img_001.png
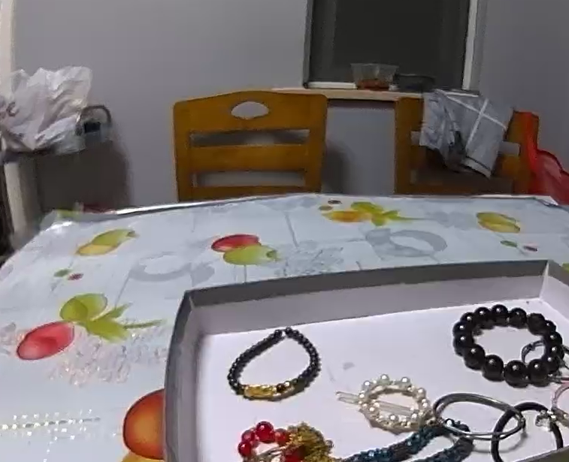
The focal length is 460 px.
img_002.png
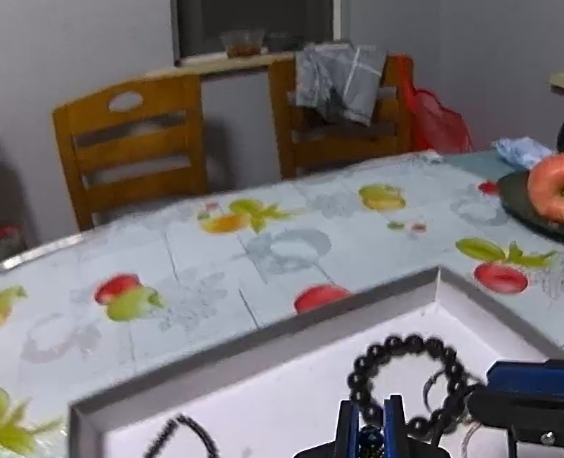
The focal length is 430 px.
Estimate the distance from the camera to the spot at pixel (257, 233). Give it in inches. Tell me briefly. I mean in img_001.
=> 20.8 in, roughly.
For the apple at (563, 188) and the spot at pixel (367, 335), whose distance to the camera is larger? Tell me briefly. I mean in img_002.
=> The apple at (563, 188).
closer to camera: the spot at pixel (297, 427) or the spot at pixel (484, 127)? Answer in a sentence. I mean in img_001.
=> It's the spot at pixel (297, 427).
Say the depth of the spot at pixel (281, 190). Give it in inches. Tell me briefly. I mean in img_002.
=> About 23.6 in from the camera.
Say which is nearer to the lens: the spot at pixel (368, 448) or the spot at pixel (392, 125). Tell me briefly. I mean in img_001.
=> Looks like the spot at pixel (368, 448).
